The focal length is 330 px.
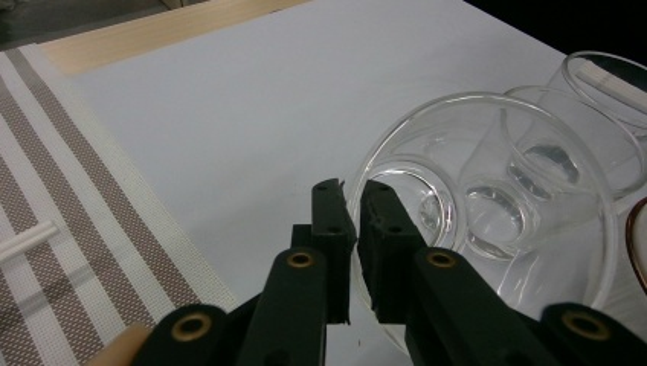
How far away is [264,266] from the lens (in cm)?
19.2

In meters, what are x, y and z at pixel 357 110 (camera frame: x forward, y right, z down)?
(0.283, 0.030, -0.063)

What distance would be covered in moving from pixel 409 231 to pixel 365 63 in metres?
0.279

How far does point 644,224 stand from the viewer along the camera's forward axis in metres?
0.153

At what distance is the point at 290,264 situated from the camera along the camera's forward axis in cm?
7.2

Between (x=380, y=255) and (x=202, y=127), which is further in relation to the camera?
(x=202, y=127)

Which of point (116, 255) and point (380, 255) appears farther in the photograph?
point (116, 255)

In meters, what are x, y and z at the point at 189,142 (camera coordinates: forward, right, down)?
(0.240, -0.096, -0.030)

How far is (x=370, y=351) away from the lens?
172 mm

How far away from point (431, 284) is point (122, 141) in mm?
241

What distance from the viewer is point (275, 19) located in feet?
1.160

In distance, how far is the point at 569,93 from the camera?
0.609 ft

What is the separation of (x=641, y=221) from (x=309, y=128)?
0.204 metres

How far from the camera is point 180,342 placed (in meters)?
0.053

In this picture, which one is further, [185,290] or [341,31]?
[341,31]

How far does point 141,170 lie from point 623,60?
0.324m

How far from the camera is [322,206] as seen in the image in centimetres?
9.3
